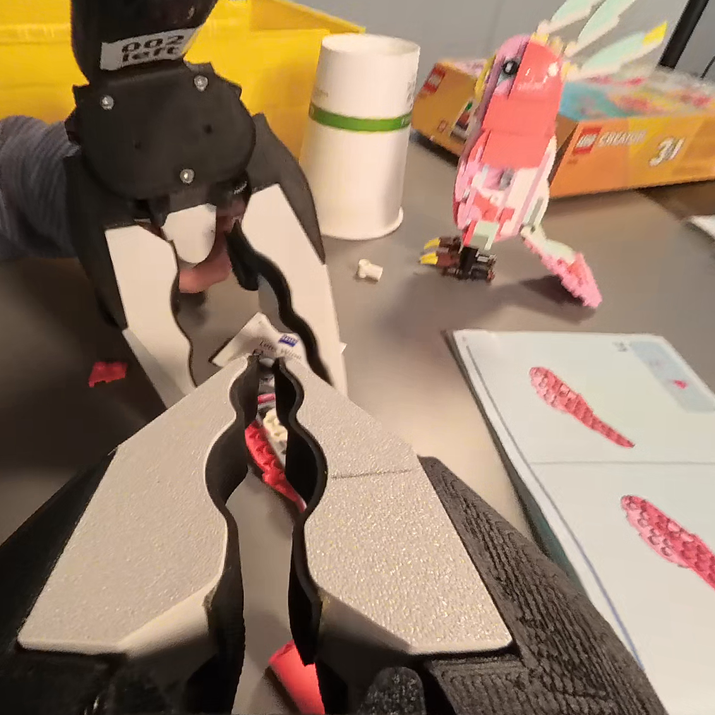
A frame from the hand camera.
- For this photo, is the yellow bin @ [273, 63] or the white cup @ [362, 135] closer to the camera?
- The white cup is in front.
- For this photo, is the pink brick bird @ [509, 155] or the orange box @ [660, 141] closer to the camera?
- The pink brick bird is in front.
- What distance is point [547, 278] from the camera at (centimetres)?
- About 37.8 cm.
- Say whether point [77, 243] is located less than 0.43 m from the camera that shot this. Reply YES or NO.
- YES
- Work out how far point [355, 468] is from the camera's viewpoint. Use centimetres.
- The depth is 9.3 cm.
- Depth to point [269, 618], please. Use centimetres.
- About 16.1 cm from the camera.
